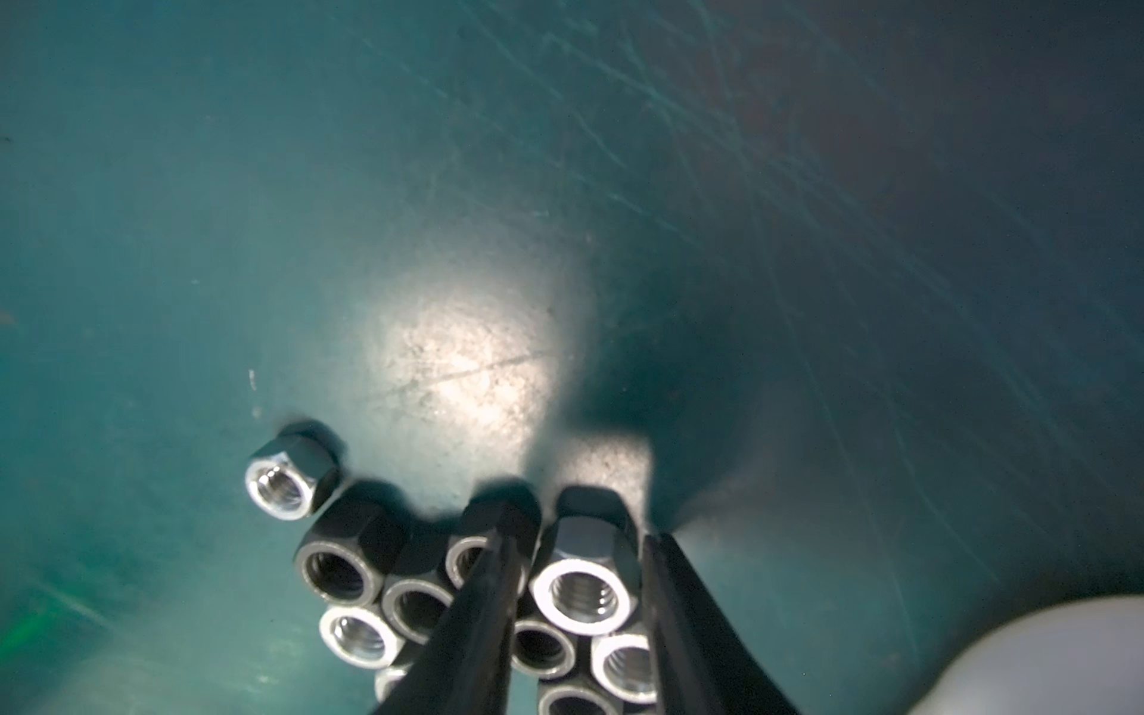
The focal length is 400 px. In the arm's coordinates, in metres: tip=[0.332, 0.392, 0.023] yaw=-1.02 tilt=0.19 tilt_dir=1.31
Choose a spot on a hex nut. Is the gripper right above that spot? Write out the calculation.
Hex nut: pixel (291, 470)
Spot straight below the gripper: (571, 577)
Offset right in the image ≈ -0.070 m
Offset up in the image ≈ 0.020 m
Image right, in the arm's axes = (cos(yaw), sin(yaw)) = (cos(-1.02), sin(-1.02)) = (0.523, -0.852)
Image up, in the arm's axes = (-sin(yaw), cos(yaw)) = (0.852, 0.523)
Move = offset right × image right + offset up × image up = -0.070 × (0.523, -0.852) + 0.020 × (0.852, 0.523) = (-0.020, 0.070) m
Goal = tip + move = (0.332, 0.392) + (-0.020, 0.070) = (0.312, 0.462) m
Distance to move = √((-0.020)² + 0.070²) = 0.073 m
Lined up (within 0.02 m)? 0.073 ≥ 0.02, so no
